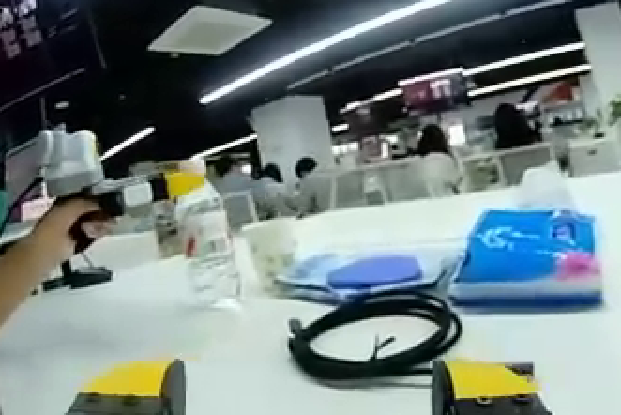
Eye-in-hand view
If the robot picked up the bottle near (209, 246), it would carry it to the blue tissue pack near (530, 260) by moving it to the right in the frame.
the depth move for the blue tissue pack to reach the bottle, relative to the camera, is farther
